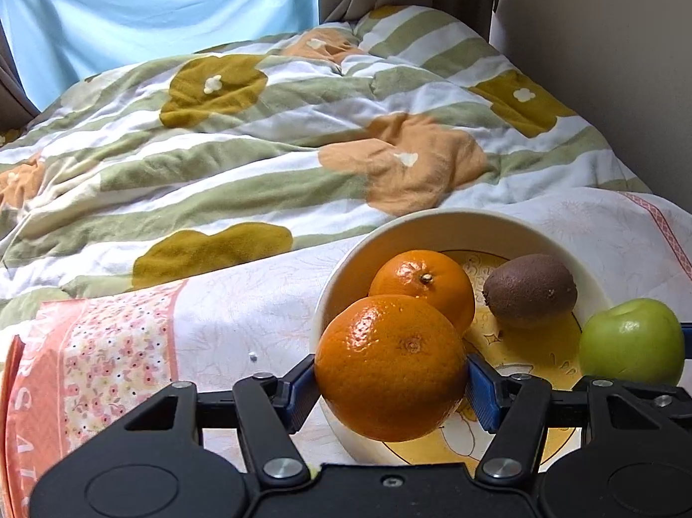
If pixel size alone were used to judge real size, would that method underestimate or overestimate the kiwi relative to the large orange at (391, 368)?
underestimate
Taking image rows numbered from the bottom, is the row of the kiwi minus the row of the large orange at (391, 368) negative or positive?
positive
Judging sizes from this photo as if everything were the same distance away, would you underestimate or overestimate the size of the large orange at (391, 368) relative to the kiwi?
overestimate
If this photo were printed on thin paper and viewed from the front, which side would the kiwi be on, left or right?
right
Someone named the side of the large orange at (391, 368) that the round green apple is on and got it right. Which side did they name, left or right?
right
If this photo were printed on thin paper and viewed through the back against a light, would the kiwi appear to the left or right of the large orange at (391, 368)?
left
